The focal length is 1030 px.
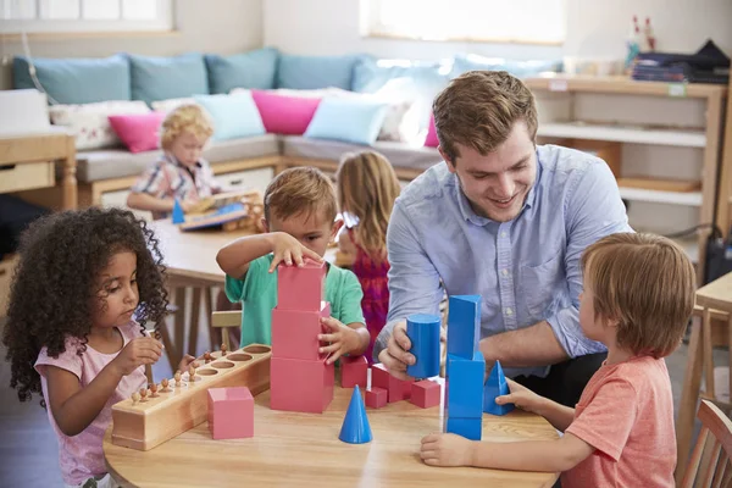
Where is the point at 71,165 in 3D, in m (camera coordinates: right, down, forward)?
(-1.42, -0.38, 4.96)

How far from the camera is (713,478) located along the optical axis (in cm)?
176

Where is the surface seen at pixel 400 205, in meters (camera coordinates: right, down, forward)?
(0.08, -0.08, 2.25)

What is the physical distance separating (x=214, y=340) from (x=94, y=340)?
5.66 ft

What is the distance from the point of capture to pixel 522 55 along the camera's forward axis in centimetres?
636

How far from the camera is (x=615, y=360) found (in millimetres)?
1773

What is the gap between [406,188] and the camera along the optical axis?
2.29 meters

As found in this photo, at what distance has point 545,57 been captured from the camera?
247 inches

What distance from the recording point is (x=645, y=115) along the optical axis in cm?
567

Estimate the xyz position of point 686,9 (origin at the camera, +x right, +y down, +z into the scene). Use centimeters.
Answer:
(173, -127, 556)

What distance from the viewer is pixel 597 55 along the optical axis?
5965 millimetres

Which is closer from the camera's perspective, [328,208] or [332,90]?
[328,208]

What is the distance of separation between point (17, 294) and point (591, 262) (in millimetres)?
1106

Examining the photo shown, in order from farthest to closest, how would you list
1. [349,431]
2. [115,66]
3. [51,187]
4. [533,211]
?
1. [115,66]
2. [51,187]
3. [533,211]
4. [349,431]

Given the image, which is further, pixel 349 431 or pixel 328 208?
pixel 328 208

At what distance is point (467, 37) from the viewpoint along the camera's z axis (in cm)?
659

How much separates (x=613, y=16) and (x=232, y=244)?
4.30m

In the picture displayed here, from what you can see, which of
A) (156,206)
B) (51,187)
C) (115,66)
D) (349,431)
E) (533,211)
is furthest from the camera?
(115,66)

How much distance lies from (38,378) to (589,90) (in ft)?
13.7

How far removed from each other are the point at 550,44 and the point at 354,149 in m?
1.34

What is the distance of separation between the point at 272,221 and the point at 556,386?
74 cm

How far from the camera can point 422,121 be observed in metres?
6.47

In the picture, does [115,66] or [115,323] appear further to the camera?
[115,66]
